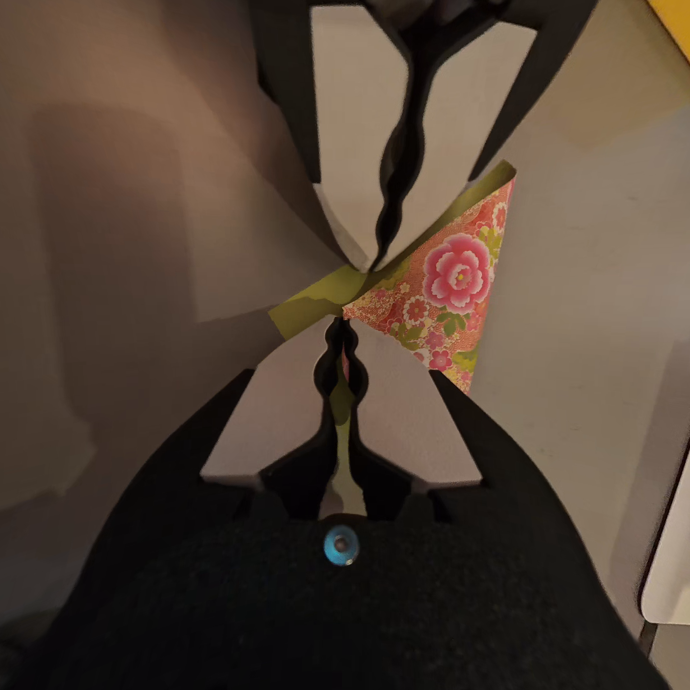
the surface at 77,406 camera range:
11.8 cm
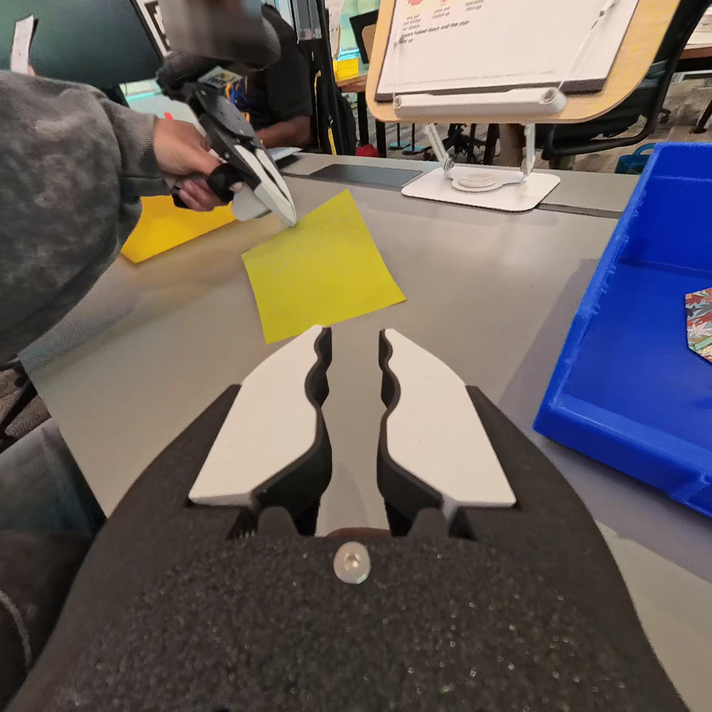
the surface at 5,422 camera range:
105.5 cm
